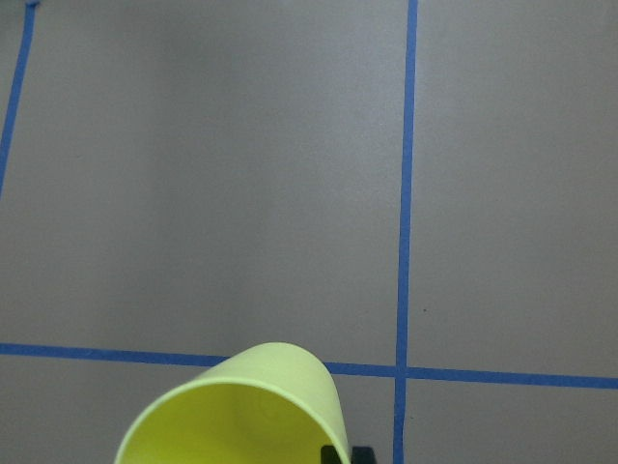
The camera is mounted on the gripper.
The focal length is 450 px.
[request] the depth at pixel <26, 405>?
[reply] Approximately 0.398 m
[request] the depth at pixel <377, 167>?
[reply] Approximately 0.443 m
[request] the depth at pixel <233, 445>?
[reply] Approximately 0.203 m
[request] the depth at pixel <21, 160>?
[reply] Approximately 0.439 m
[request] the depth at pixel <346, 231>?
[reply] Approximately 0.431 m
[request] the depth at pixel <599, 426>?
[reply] Approximately 0.401 m
